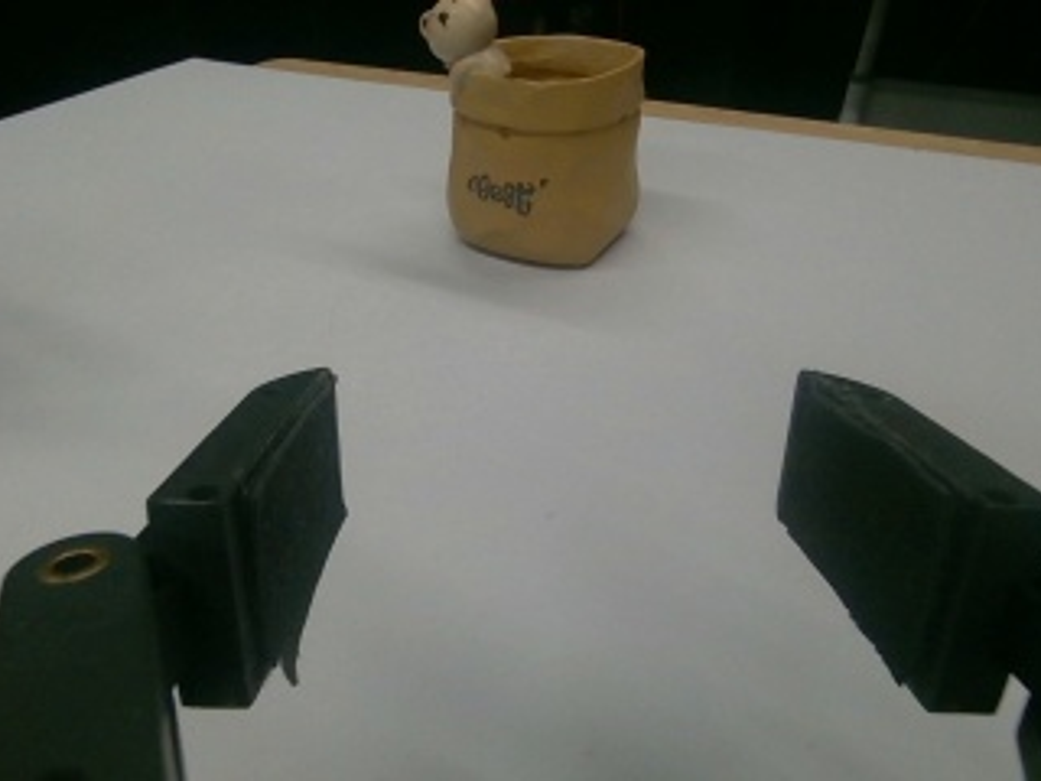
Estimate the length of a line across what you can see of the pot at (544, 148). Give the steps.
True size ≈ 7.4 cm
Edges: (453, 151), (635, 151)
Size in the image = 635 - 453 = 182 px
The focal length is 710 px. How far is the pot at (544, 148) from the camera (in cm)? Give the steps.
Depth = focal length · true size / size in the image = 710 · 7.4 / 182 = 28.9 cm
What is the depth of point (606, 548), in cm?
18.5
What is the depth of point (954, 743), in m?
0.141
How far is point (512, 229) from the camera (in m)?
0.293
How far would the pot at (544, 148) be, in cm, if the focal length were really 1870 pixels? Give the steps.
Depth = focal length · true size / size in the image = 1870 · 7.4 / 182 = 76.0 cm
